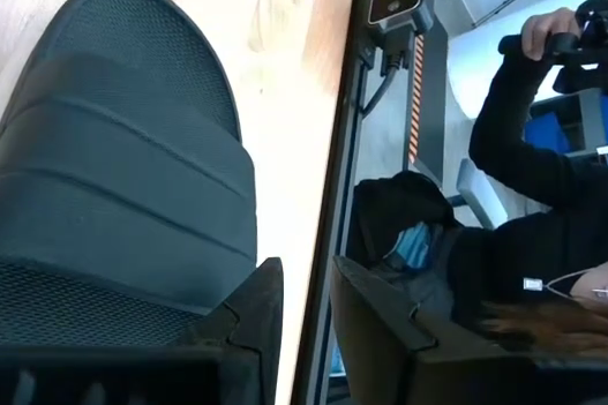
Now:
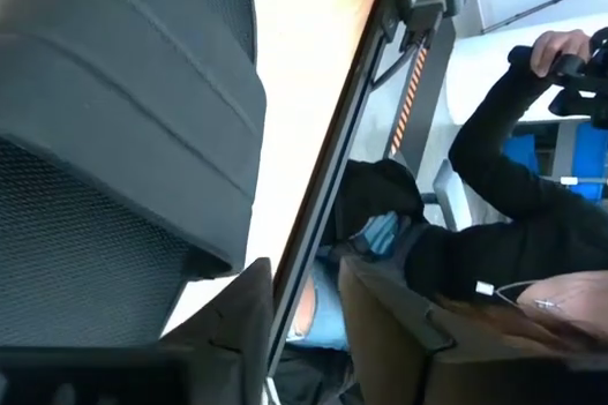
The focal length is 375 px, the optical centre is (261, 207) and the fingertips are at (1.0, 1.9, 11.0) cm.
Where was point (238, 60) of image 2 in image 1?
[220, 139]
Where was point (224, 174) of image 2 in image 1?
[222, 243]
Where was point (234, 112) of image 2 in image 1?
[223, 185]
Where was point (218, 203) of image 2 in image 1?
[221, 271]
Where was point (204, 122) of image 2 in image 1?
[196, 203]
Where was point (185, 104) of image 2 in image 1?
[174, 192]
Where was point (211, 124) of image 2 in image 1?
[202, 202]
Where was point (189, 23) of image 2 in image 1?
[166, 121]
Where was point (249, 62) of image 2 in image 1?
[233, 138]
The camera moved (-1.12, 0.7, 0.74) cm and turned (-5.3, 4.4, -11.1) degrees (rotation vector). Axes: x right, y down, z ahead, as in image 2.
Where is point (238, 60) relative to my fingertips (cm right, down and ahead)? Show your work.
In image 1: (220, 139)
Lens distortion: small
Corrected for the turn = (220, 139) rotated by (5.3, -4.4, 11.1) degrees = (207, 92)
Parallax in y = 92 - 60 = 32 px
Pixels from centre = 92 - 207 = -115 px
Depth = (focal length * move down - pixels from centre * move ahead) / parallax = (375 * 0.7 - (-115) * 0.74) / 32 = (262.5 - (-85.1)) / 32 = 347.6 / 32 = 10.9 cm
Right of the camera = (x - centre x) * depth / focal length = (238 - 261) * 10.9 / 375 = -0.7 cm
Down from the camera = (y - centre y) * depth / focal length = (60 - 207) * 10.9 / 375 = -4.3 cm
Offset = (right, down, depth) - fingertips = (-0.7, -4.3, 10.9) - (1.0, 1.9, 11.0) = (-1.7, -6.2, -0.1) cm
Between the fingers? no
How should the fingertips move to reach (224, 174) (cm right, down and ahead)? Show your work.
In image 1: (222, 243)
Lens distortion: small
Corrected for the turn = (222, 243) rotated by (5.3, -4.4, 11.1) degrees = (190, 198)
Parallax in x = 190 - 224 = -34 px
Pixels from centre = 190 - 261 = -71 px
Depth = (focal length * move right - pixels from centre * move ahead) / parallax = (375 * (-1.12) - (-71) * 0.74) / (-34) = (-420 - (-52.54)) / (-34) = -367.46 / (-34) = 10.8 cm
Right of the camera = (x - centre x) * depth / focal length = (224 - 261) * 10.8 / 375 = -1.1 cm
Down from the camera = (y - centre y) * depth / focal length = (174 - 207) * 10.8 / 375 = -1.0 cm
Offset = (right, down, depth) - fingertips = (-1.1, -1.0, 10.8) - (1.0, 1.9, 11.0) = (-2.1, -2.9, -0.2) cm
Between the fingers? no
